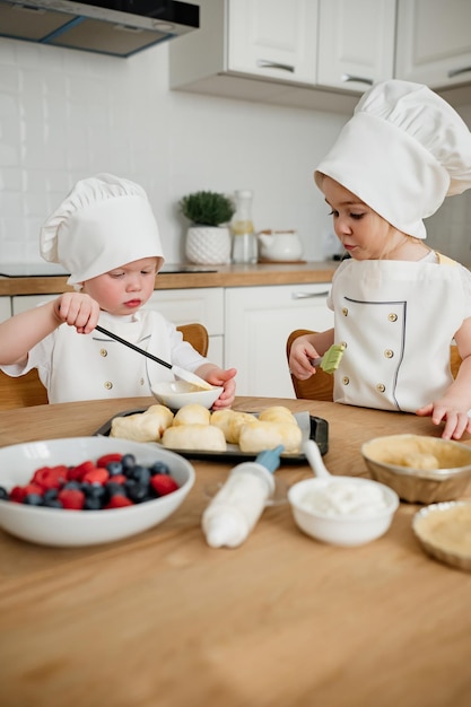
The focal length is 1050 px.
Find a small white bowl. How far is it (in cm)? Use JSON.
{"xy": [346, 521], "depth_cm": 122.3}
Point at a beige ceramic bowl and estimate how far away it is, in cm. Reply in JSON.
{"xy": [184, 394], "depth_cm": 167.8}
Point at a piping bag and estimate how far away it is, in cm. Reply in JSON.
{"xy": [241, 500], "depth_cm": 125.8}
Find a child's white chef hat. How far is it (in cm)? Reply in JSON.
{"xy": [101, 228], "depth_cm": 205.9}
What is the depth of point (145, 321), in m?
2.243
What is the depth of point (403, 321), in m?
1.956
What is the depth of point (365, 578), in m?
1.186
